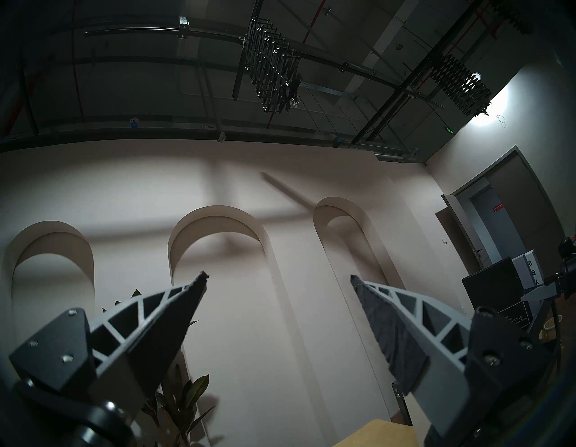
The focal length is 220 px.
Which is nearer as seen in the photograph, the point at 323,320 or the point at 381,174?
the point at 323,320

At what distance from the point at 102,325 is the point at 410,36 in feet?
21.294

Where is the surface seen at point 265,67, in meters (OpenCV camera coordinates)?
(-0.091, -0.803, 1.067)

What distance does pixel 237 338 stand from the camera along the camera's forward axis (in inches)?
61.44

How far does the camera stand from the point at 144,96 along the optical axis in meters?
3.081

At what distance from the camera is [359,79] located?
13.599 feet

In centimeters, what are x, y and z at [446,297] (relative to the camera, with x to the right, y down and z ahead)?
(190.9, 87.4, 229.0)

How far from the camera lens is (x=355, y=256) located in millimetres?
2361

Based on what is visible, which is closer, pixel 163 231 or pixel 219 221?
pixel 163 231

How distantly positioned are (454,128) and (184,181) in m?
6.210

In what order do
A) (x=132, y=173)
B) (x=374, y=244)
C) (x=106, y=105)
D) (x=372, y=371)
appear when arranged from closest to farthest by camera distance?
(x=372, y=371), (x=132, y=173), (x=374, y=244), (x=106, y=105)

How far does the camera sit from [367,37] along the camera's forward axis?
3.594 m

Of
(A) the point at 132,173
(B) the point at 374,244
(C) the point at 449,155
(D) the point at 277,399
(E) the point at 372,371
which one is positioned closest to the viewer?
(D) the point at 277,399

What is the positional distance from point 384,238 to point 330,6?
3887 mm

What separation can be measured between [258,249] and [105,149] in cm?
162.1

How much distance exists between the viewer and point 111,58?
234.6 centimetres

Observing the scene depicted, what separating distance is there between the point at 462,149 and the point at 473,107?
2569 mm

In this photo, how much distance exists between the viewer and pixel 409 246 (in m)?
2.475

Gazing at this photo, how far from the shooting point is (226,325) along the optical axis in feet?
5.176

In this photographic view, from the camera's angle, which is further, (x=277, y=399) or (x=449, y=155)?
(x=449, y=155)

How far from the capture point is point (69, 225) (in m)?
1.306

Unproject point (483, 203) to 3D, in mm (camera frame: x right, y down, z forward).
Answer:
(5086, -478, 4778)

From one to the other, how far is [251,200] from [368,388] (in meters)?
1.824
